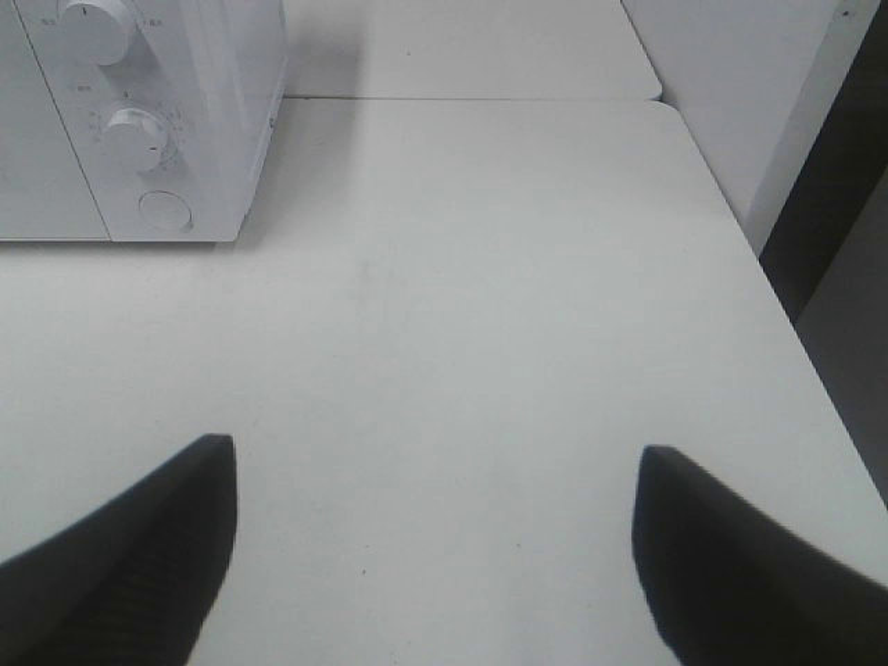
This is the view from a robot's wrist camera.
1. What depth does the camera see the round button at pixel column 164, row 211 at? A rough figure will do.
490 mm.
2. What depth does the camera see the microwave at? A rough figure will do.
431 mm.
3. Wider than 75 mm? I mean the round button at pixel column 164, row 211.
Nope.
